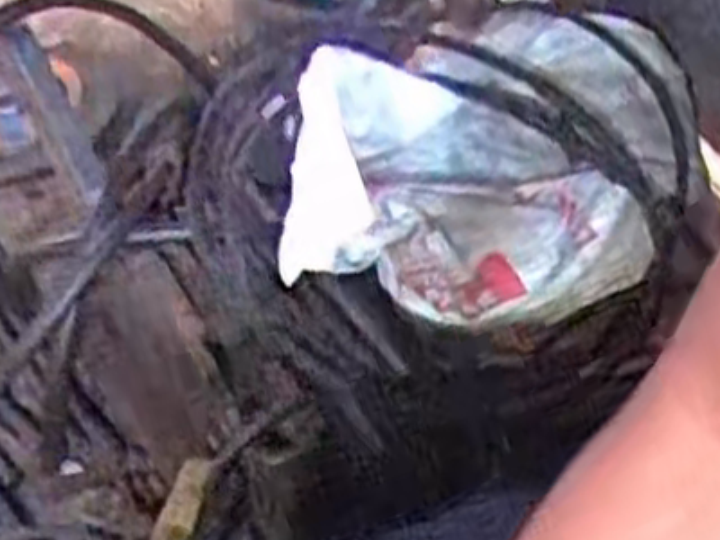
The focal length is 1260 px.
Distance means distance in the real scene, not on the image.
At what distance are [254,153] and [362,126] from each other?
21.8 cm

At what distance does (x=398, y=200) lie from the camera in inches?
34.32

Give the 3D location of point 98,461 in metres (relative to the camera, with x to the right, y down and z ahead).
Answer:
(-0.217, 0.161, 1.083)

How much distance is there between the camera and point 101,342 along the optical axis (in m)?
1.049

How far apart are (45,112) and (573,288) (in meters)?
0.433

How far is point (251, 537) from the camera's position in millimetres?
907

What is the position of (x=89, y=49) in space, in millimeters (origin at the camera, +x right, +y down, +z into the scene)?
(-304, -249, 1502)

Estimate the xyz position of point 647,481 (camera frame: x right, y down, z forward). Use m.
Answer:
(0.084, 0.062, 0.362)

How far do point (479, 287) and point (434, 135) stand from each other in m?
0.122

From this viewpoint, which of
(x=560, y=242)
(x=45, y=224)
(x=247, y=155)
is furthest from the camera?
(x=45, y=224)

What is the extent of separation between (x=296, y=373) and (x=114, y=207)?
183mm

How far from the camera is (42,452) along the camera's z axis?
3.950 ft

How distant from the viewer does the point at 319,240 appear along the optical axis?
0.868 metres

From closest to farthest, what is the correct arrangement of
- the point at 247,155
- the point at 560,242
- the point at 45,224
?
the point at 560,242, the point at 247,155, the point at 45,224

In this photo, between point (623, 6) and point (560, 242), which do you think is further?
point (623, 6)

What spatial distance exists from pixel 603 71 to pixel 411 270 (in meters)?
0.298

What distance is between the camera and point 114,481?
3.587 feet

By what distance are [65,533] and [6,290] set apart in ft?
1.057

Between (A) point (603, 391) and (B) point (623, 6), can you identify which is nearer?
(A) point (603, 391)

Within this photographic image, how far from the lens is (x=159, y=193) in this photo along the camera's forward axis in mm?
1130

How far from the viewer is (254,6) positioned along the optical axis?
1413mm

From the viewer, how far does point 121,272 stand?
39.44 inches

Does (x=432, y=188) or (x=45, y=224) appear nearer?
(x=432, y=188)
